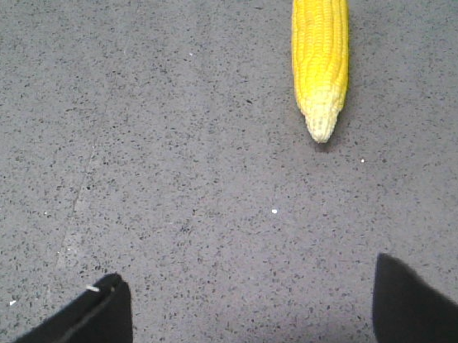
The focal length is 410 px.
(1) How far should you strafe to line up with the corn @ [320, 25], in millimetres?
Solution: right: 57 mm
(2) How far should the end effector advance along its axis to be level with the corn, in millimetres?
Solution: 275 mm
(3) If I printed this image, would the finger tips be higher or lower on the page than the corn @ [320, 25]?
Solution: lower
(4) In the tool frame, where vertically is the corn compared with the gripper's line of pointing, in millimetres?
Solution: up: 79 mm
